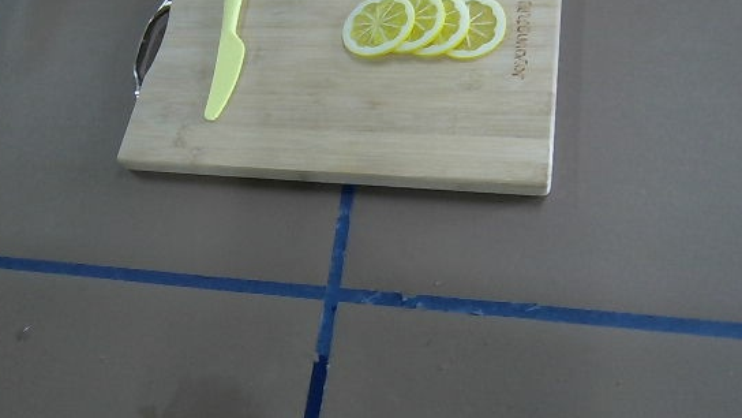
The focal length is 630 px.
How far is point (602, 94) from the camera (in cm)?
45.6
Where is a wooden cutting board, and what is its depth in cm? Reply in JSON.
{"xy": [315, 112], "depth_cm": 47.9}
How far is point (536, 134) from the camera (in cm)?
43.7
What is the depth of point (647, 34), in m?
0.469
